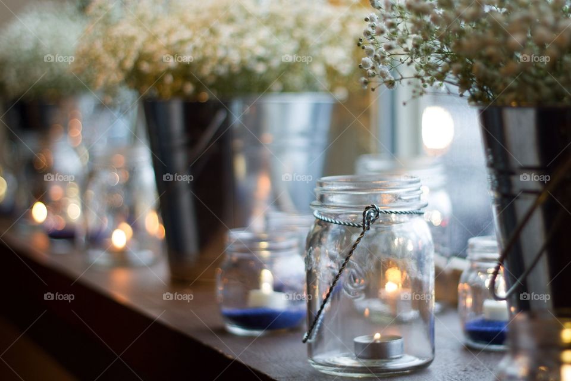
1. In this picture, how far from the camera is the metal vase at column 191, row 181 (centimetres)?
114.3 cm
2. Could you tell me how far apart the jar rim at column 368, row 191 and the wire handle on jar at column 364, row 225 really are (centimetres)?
2.8 cm
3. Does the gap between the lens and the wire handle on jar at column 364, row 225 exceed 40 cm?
Yes
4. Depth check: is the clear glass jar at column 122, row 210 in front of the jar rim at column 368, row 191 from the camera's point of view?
No
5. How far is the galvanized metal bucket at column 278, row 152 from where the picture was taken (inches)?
44.8 in
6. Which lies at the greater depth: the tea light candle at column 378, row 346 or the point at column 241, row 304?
The point at column 241, row 304
